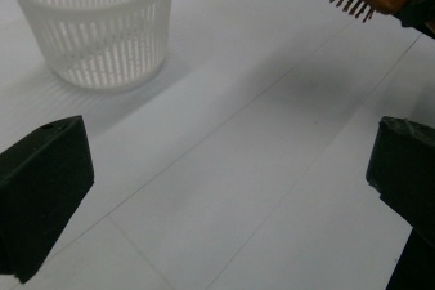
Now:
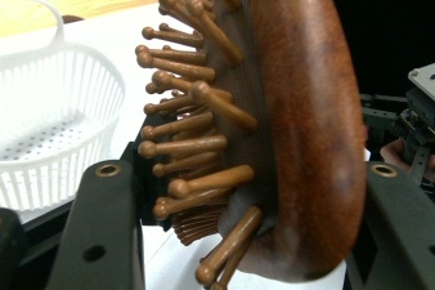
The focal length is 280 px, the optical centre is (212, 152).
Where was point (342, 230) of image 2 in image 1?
moved
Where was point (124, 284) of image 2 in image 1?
on the gripper
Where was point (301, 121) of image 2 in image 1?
out of view
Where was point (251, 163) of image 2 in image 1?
moved
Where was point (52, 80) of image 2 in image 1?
out of view
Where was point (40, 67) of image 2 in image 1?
out of view
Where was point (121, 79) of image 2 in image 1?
out of view
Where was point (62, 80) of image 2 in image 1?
out of view
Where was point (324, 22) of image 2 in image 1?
out of view
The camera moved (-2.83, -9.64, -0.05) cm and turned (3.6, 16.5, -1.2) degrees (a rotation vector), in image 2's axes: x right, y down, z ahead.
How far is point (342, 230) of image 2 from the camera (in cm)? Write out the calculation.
In image 1: it moved, so can't triangulate
Estimated depth ≈ 5.7 cm
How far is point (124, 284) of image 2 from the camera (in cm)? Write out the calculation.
In image 1: it moves with the camera, so can't triangulate
Estimated depth ≈ 5.0 cm
